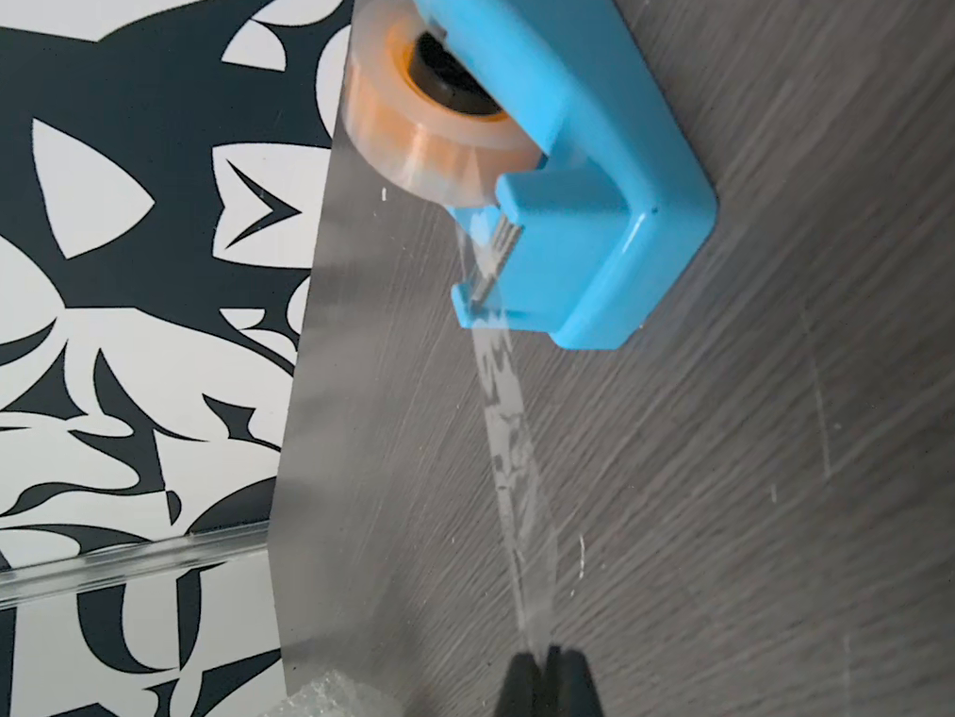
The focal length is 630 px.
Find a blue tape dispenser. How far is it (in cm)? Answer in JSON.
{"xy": [507, 111], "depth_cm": 14.3}
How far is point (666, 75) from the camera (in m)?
0.140
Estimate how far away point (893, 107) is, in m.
0.097
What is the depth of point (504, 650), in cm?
23.1
